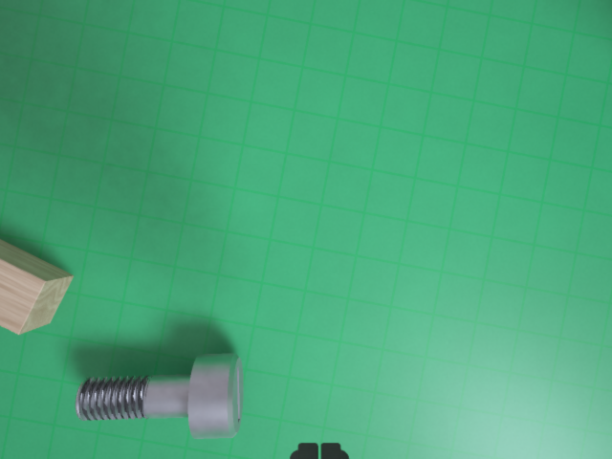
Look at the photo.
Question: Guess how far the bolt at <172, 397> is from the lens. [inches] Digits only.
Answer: 8.1

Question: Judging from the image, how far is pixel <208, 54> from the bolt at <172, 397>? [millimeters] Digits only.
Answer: 170

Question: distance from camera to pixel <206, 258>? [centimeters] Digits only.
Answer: 23.4

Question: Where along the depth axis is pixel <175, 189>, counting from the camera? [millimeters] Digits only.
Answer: 234

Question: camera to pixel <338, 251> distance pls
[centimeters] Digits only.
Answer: 23.4

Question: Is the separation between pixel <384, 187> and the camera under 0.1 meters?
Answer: no

